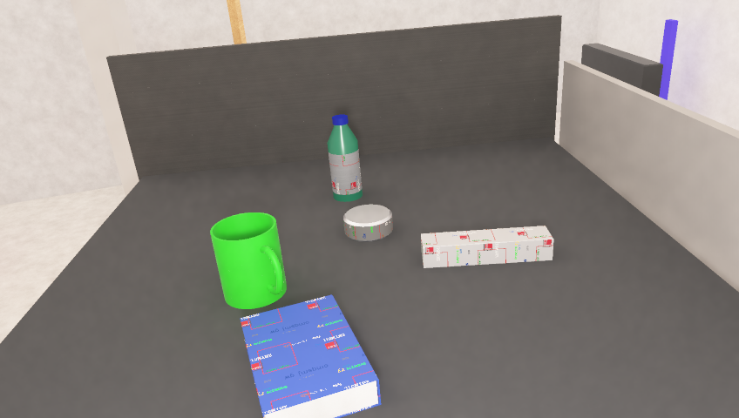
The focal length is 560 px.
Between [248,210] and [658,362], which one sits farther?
[248,210]

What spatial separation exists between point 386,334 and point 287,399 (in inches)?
7.05

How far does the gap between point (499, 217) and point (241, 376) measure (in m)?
0.537

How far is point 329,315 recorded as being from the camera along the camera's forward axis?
2.302 feet

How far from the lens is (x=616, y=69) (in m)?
1.862

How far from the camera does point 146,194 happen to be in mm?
1234

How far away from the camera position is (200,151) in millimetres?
1331

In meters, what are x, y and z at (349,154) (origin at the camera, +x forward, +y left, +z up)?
(1.073, 0.037, 0.104)

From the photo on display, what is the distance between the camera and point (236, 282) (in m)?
0.776

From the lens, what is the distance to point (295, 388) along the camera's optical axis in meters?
0.587

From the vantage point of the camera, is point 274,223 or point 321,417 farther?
point 274,223

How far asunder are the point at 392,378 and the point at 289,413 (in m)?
0.129

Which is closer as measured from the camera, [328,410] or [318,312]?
[328,410]

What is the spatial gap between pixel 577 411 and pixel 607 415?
2.9 centimetres

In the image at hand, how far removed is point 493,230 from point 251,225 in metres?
0.370

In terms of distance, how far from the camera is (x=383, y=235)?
37.30 inches

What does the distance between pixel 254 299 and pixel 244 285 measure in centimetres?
2.6

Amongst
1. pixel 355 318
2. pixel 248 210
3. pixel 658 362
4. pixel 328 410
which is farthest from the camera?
pixel 248 210

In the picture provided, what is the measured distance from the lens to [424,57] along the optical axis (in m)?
1.275

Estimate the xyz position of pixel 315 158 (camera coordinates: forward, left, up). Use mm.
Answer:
(1356, 129, 123)

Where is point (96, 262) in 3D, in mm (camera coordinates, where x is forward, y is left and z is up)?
(959, 466, -91)

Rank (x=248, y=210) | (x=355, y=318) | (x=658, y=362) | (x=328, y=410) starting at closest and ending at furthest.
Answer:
(x=328, y=410) → (x=658, y=362) → (x=355, y=318) → (x=248, y=210)

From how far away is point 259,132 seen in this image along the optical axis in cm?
132.1
